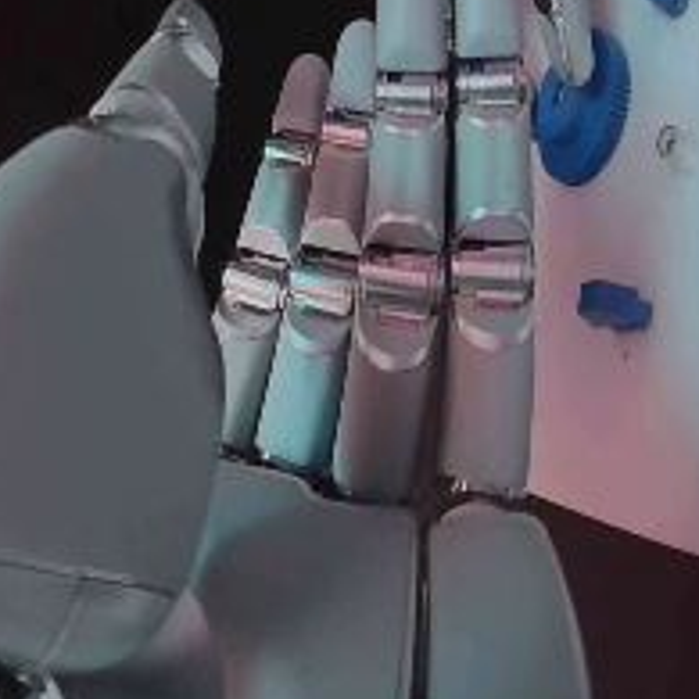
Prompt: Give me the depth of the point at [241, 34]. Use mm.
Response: 555

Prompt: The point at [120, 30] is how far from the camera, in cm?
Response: 50.9

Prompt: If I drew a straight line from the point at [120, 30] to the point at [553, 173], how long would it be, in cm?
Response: 53.9

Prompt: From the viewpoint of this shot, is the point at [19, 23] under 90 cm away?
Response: yes

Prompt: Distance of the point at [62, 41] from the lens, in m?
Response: 0.488

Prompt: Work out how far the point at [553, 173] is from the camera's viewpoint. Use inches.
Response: 9.0

